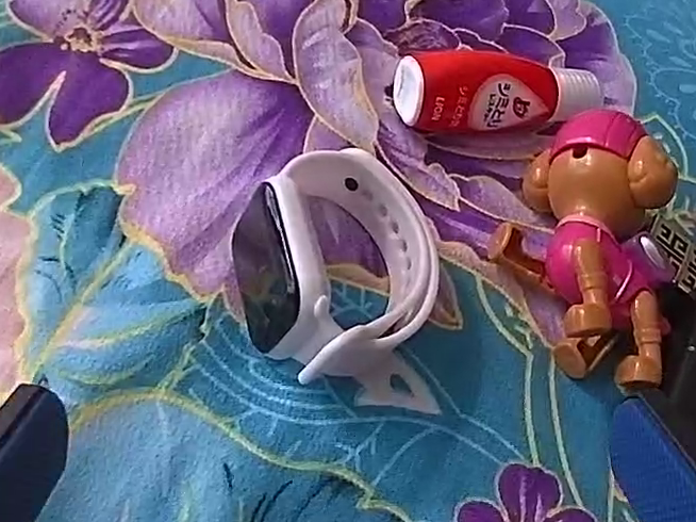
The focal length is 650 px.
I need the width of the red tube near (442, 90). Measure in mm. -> 25
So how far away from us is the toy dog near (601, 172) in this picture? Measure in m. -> 0.174
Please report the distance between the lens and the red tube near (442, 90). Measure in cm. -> 19.5
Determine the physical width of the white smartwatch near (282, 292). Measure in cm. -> 5.3
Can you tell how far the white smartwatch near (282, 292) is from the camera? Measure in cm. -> 14.3
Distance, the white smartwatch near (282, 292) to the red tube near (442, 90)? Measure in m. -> 0.087
